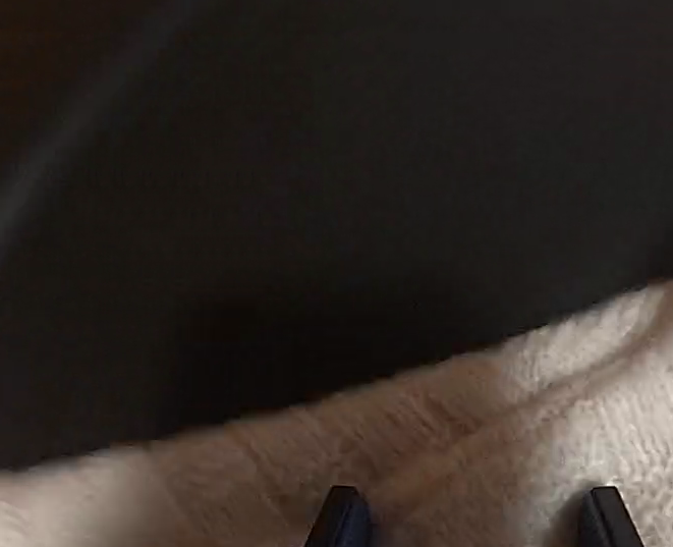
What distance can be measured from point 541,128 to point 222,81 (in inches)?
4.94

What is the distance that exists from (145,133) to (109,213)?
3.8cm

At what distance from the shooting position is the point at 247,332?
176 mm

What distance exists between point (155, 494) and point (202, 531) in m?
0.016

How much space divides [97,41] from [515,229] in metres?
0.231

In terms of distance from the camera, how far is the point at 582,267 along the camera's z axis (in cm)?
16.2

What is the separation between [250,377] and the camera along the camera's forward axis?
0.168m

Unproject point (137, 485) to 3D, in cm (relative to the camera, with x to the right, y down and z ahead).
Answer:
(-4.8, 4.7, 13.7)

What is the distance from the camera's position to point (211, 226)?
0.201 meters

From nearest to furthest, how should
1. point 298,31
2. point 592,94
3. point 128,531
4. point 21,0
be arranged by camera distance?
point 128,531 → point 592,94 → point 298,31 → point 21,0

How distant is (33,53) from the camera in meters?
0.299

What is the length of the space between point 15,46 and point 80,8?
44mm

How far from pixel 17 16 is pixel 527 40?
30.3 cm

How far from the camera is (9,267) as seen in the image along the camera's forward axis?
220 millimetres

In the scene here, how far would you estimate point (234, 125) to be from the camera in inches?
8.85

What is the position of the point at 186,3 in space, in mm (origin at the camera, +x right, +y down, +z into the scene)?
(-78, -132, 284)

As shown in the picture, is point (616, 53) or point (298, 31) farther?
point (298, 31)

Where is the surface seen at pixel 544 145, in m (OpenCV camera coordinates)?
(0.064, -0.042, 0.189)

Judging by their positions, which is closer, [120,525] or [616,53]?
[120,525]

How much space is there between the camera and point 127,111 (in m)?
0.248

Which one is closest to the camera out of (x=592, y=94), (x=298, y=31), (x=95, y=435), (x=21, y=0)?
(x=95, y=435)

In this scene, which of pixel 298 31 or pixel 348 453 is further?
pixel 298 31

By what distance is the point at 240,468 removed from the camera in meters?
0.134
